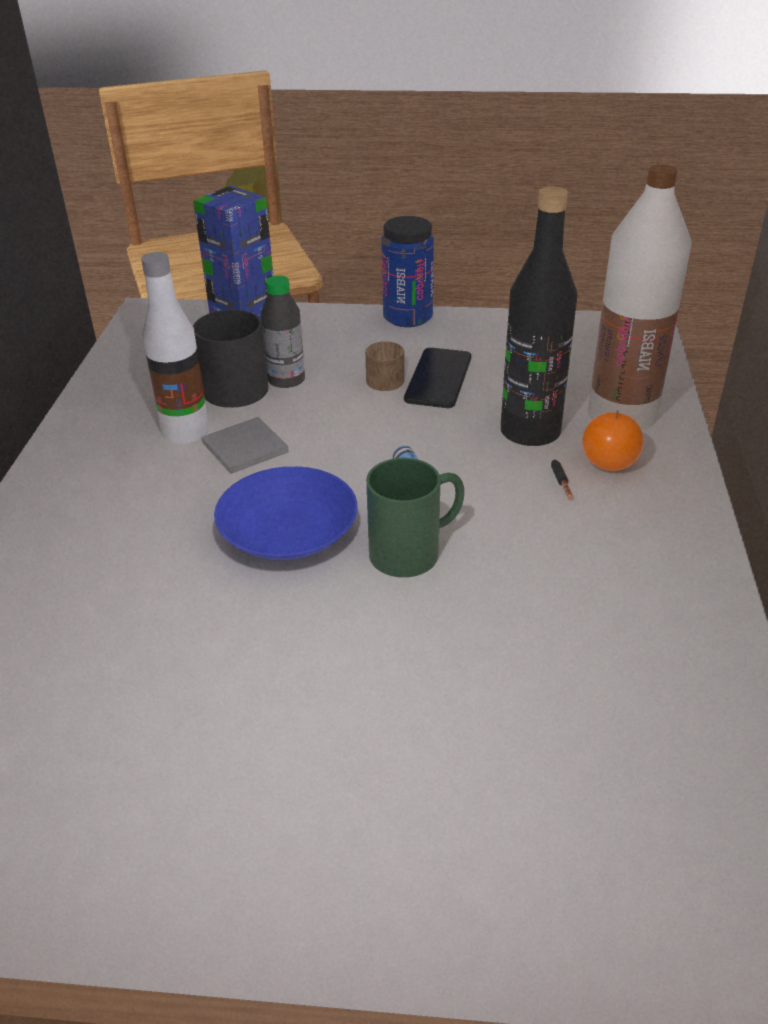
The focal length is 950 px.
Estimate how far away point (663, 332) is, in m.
1.10
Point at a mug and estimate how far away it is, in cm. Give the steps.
Location: (231, 360)
Opposite edges: (225, 310), (240, 406)
Apparent size = √((240 - 225)² + (406 - 310)²) = 97 px
Actual size ≈ 13.0 cm
Depth = focal length × actual size / apparent size = 950 × 13.0 / 97 = 127.3 cm
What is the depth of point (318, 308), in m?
1.46
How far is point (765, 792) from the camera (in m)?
0.77
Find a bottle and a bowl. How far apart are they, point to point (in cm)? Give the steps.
Bottle: pixel (641, 303), depth ≈ 107.3 cm
Bowl: pixel (286, 512), depth ≈ 106.1 cm
Difference in the image plane ≈ 46.5 cm
Depth difference = 107.3 - 106.1 = 1.2 cm
Total distance = √(difference in the image plane² + depth difference²) = √(46.5² + 1.2²) = 46.5 cm
